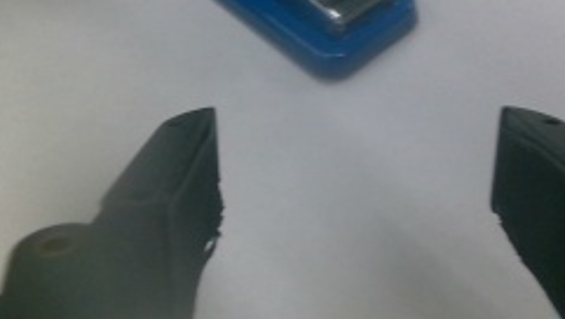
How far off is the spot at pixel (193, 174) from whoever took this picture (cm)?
Roughly 8.0 cm from the viewpoint.
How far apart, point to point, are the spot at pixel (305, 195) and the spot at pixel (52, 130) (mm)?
It comes to 95 mm.
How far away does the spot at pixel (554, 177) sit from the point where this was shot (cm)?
Depth: 7.8 cm.
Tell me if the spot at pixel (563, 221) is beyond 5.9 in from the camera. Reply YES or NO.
NO.
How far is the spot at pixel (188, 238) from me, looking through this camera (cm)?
It's roughly 7.9 cm from the lens.
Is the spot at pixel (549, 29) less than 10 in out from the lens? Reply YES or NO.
YES.
